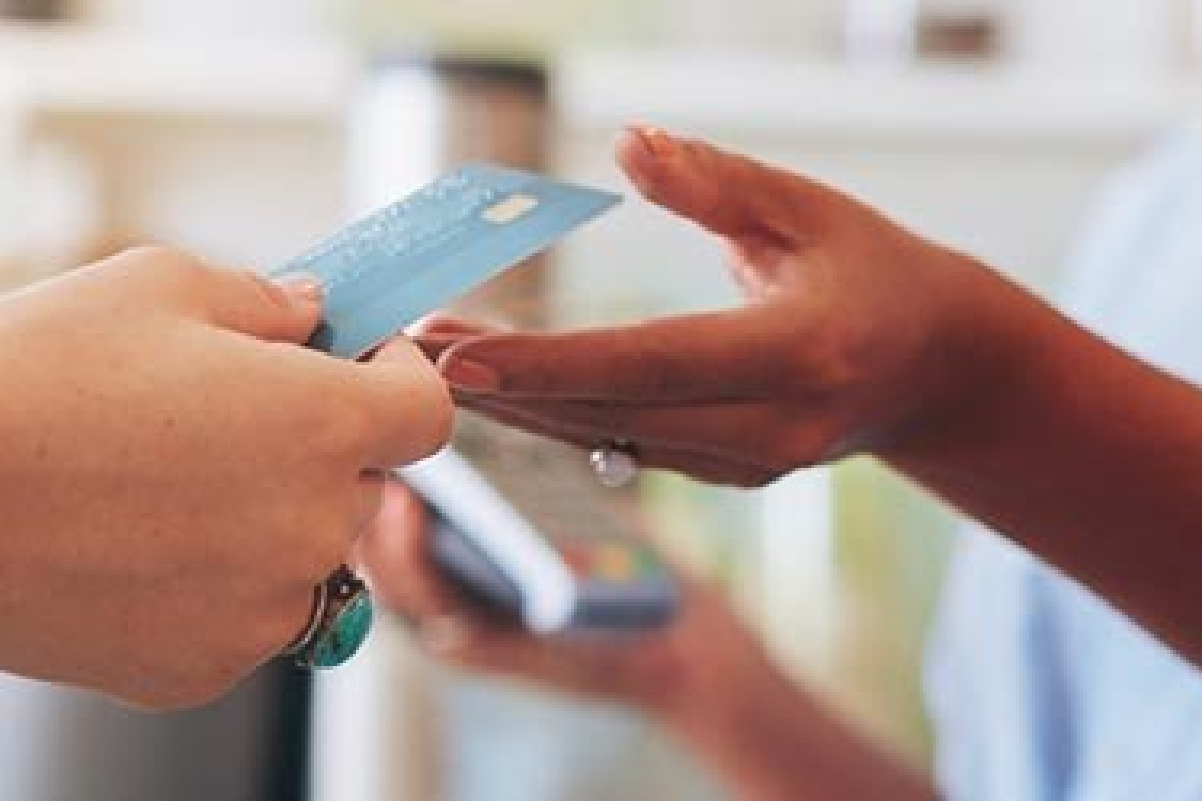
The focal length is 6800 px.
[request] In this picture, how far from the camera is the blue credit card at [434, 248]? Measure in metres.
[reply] Close to 1.42 m.
